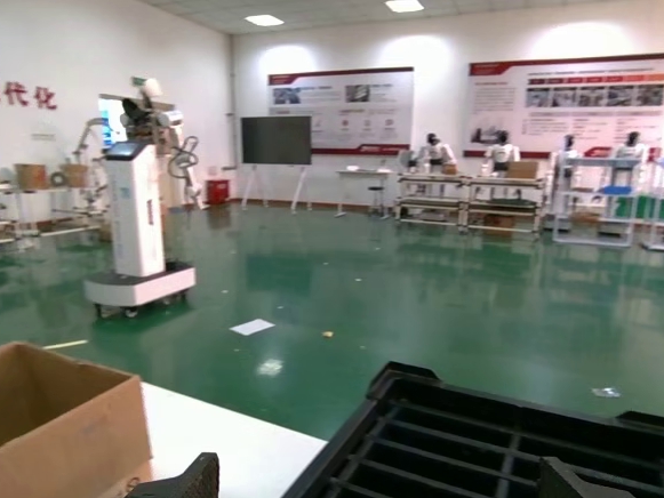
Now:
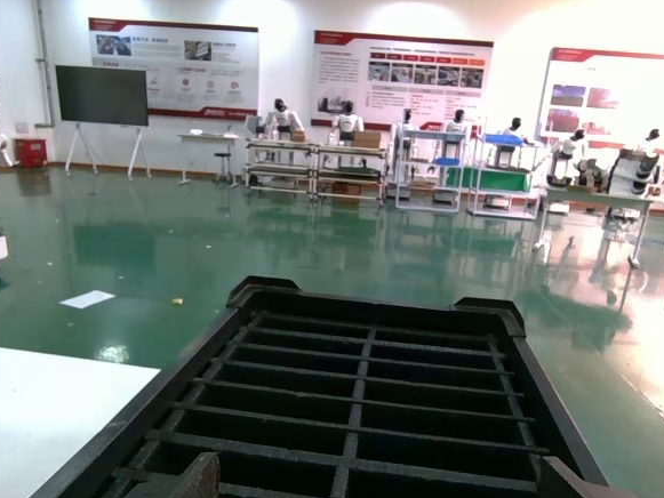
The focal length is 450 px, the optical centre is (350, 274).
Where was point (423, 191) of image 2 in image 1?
[586, 222]
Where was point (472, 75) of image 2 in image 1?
[651, 92]
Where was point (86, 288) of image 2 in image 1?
[251, 316]
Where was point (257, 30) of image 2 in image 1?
[413, 69]
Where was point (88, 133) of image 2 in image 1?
[262, 173]
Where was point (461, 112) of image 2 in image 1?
[635, 134]
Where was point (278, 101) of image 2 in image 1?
[430, 135]
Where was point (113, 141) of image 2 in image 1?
[281, 178]
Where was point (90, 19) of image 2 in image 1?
[269, 76]
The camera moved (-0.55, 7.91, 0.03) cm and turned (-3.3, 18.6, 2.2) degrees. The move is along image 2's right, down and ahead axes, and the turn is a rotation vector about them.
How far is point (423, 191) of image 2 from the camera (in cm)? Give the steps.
Same point in image 1: (586, 222)
Lens distortion: small
Corrected for the turn = (586, 222) rotated by (3.3, -18.6, -2.2) degrees = (421, 197)
Disparity in y = 197 − 191 = 6 px, too small to triangulate
Depth ≈ 609.0 cm
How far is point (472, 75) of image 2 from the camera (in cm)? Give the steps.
Same point in image 1: (651, 92)
Lens distortion: small
Corrected for the turn = (651, 92) rotated by (3.3, -18.6, -2.2) degrees = (470, 81)
Disparity in y = 81 − 75 = 6 px, too small to triangulate
Depth ≈ 578.9 cm
